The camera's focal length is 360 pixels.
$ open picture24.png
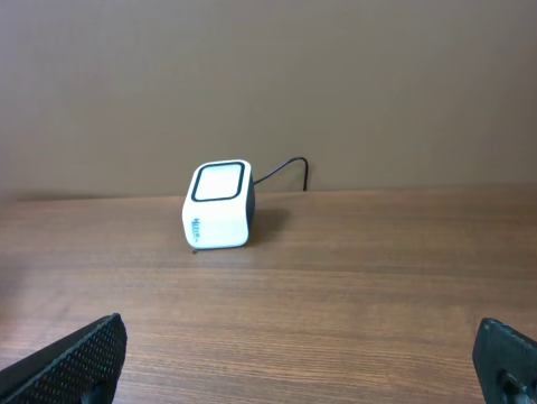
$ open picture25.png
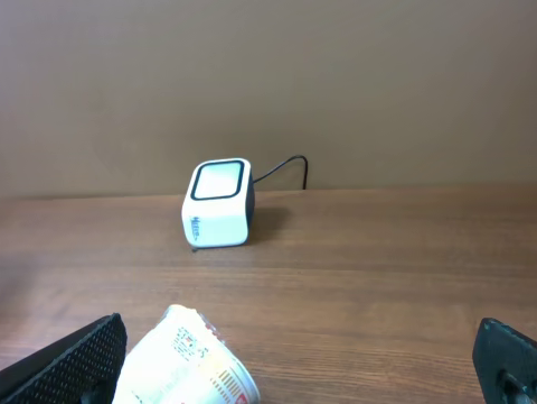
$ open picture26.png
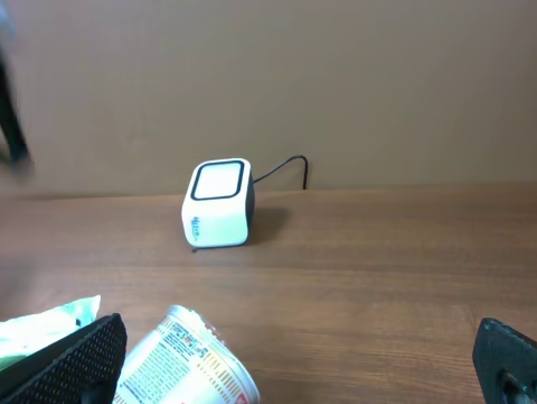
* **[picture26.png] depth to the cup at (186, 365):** 23 cm
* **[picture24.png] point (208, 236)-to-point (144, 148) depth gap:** 19 cm
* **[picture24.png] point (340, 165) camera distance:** 61 cm
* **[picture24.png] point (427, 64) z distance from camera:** 50 cm
